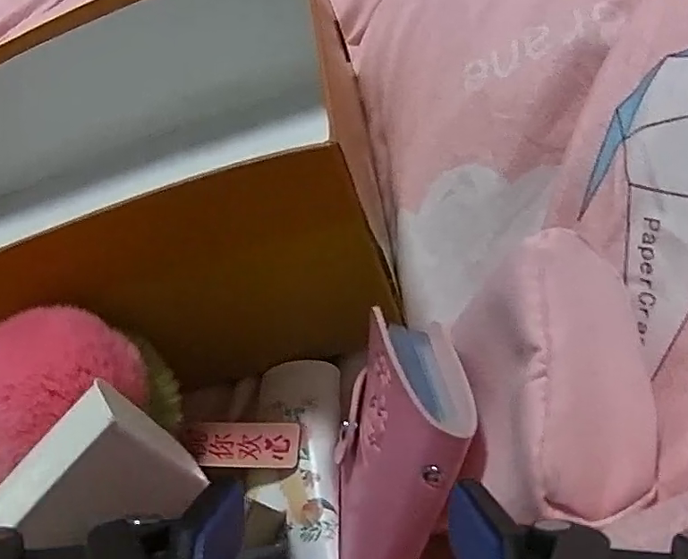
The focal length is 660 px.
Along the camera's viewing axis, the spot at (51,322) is twenty-three centimetres out.
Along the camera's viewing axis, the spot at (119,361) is twenty-four centimetres out.
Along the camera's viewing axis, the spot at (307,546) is twenty-six centimetres out.
